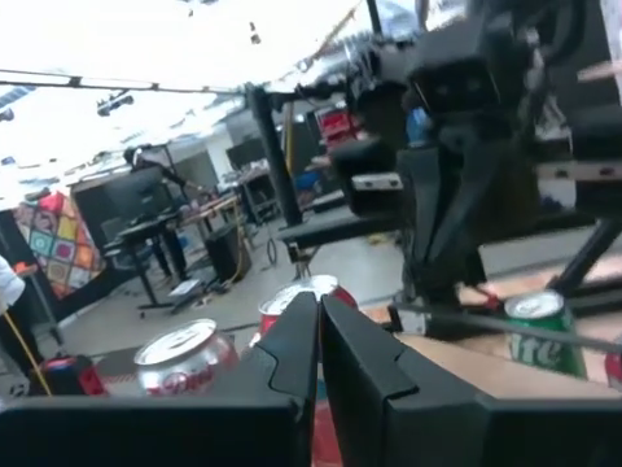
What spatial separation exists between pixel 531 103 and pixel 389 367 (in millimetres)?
263

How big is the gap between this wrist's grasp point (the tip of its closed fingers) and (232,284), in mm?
4217

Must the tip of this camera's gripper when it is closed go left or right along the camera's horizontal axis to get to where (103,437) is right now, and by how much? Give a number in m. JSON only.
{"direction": "left", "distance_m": 0.019}

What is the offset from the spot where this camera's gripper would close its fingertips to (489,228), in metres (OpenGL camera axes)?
(0.099, 0.023, -0.138)

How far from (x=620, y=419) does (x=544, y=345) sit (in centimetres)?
45.0

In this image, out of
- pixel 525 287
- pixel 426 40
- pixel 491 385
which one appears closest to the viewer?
pixel 426 40

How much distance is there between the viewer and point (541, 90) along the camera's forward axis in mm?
288

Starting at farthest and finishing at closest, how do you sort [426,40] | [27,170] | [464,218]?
[27,170]
[426,40]
[464,218]

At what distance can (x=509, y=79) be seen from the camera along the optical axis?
0.24 m

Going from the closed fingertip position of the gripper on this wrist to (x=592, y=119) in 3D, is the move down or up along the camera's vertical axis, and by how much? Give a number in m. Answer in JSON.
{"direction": "up", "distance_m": 0.077}

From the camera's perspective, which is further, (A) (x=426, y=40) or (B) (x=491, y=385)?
(B) (x=491, y=385)

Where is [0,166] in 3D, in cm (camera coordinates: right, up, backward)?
(-367.8, 79.2, -468.1)

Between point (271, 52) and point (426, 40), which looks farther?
point (271, 52)

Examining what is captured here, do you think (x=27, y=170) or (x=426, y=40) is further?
(x=27, y=170)

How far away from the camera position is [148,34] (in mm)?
4119

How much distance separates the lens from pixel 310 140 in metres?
5.56

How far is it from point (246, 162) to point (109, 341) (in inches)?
106.54

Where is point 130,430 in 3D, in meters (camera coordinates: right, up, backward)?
(-0.015, -0.016, -0.034)

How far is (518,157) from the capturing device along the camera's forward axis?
0.767ft

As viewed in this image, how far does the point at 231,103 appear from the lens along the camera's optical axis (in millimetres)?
5255

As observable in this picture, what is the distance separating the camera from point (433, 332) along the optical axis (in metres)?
0.66

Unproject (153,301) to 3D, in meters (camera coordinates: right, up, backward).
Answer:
(-1.615, -0.697, -4.179)

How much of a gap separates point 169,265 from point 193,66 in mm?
2285

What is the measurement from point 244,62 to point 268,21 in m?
0.55

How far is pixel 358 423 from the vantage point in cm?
7.2

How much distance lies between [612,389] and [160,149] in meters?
5.40

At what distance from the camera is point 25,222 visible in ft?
15.79
